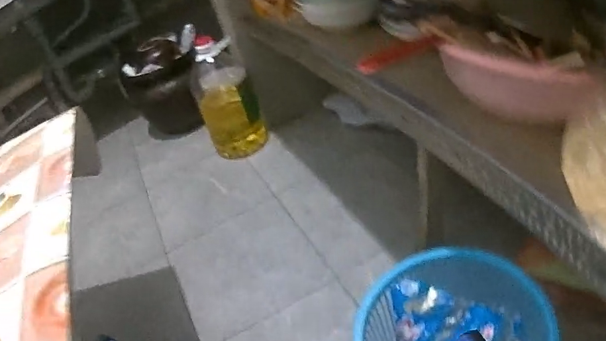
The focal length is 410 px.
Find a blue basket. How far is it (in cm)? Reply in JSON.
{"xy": [475, 274], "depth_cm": 49.8}
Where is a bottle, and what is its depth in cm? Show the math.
Position in the image: (225, 95)
Edges: (198, 106), (251, 85)
Span in pixels = √((251 − 198)² + (106 − 85)²) = 57 px
Actual span ≈ 14.9 cm
Depth = focal length × actual span ÷ span in pixels = 410 × 14.9 ÷ 57 = 107.2 cm
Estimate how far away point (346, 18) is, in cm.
65.3
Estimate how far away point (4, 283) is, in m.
0.274
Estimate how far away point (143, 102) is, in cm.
114.6
